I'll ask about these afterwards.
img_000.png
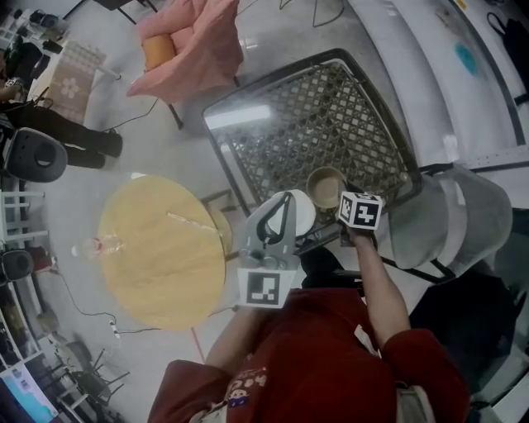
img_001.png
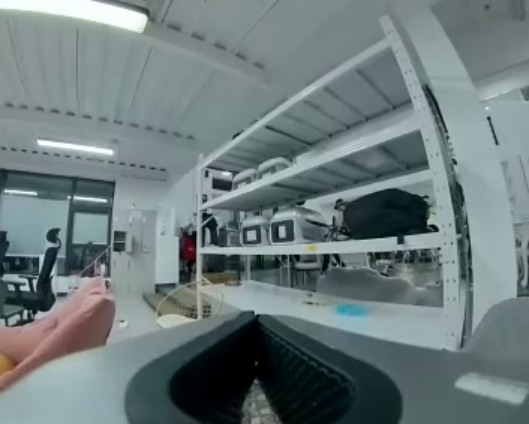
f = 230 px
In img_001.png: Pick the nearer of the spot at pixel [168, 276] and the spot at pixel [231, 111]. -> the spot at pixel [231, 111]
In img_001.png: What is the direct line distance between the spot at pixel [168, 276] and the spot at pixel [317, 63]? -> 4.55 m
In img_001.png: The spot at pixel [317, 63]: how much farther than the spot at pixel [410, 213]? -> 1.29 m
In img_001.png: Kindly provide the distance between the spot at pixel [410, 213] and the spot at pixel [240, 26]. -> 1.95 m
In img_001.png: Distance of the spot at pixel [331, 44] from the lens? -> 1.82 m
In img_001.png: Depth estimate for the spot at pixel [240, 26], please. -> 1.59 m
